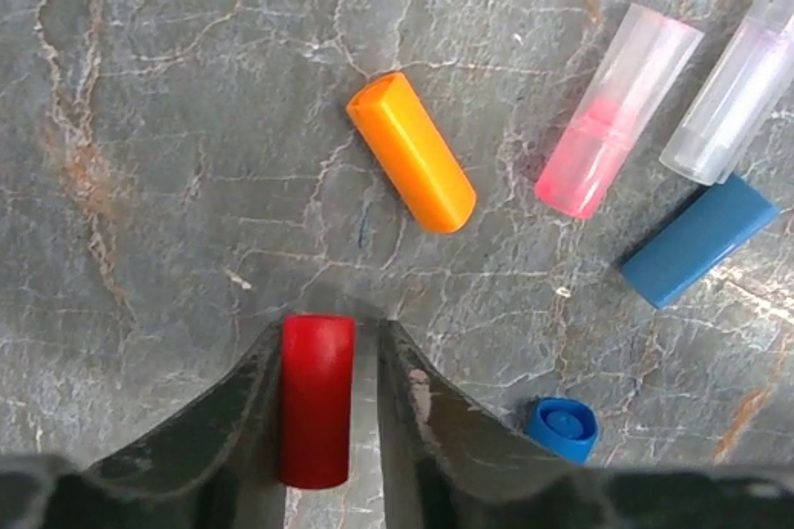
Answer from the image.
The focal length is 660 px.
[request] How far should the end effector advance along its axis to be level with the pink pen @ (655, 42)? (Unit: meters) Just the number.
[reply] 0.02
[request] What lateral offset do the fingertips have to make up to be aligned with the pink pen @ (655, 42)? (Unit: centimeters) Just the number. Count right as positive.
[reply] +6
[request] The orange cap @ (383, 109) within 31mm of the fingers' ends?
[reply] no
